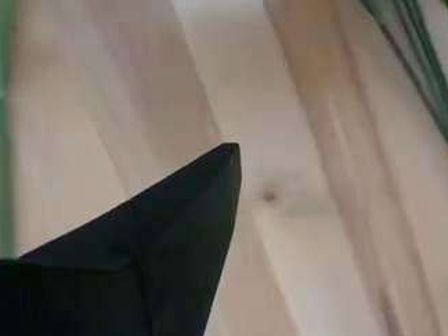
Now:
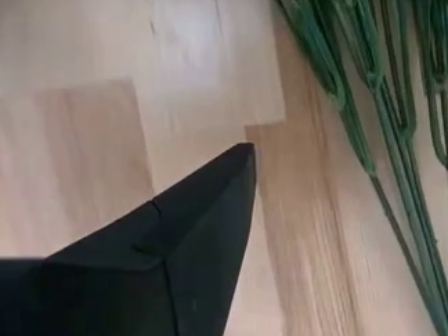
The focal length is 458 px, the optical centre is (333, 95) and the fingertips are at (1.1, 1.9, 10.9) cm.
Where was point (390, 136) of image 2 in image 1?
out of view
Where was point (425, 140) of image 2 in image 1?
out of view
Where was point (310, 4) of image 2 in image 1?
out of view
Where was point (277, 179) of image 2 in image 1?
[297, 39]
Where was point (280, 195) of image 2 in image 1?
[302, 53]
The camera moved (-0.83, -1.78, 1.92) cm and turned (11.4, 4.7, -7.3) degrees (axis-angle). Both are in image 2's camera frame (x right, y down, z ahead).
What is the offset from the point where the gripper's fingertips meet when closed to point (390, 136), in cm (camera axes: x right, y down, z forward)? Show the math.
Match in image 1: out of view, so can't triangulate
Depth by eye ≈ 14.5 cm
Right of the camera = (x − centre x) × depth ÷ focal length = (390 − 333) × 14.5 ÷ 458 = 1.8 cm
Down from the camera = (y − centre y) × depth ÷ focal length = (136 − 95) × 14.5 ÷ 458 = 1.3 cm
Offset = (right, down, depth) − fingertips = (1.8, 1.3, 14.5) − (1.1, 1.9, 10.9) = (0.7, -0.6, 3.6) cm
If I closed now, would that point be between the fingertips? no
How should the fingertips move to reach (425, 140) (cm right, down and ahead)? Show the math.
Match in image 1: out of view, so can't triangulate
Depth by eye ≈ 14.7 cm
Right of the camera = (x − centre x) × depth ÷ focal length = (425 − 333) × 14.7 ÷ 458 = 3.0 cm
Down from the camera = (y − centre y) × depth ÷ focal length = (140 − 95) × 14.7 ÷ 458 = 1.4 cm
Offset = (right, down, depth) − fingertips = (3.0, 1.4, 14.7) − (1.1, 1.9, 10.9) = (1.9, -0.5, 3.8) cm
If I closed now, would that point be between the fingertips? no
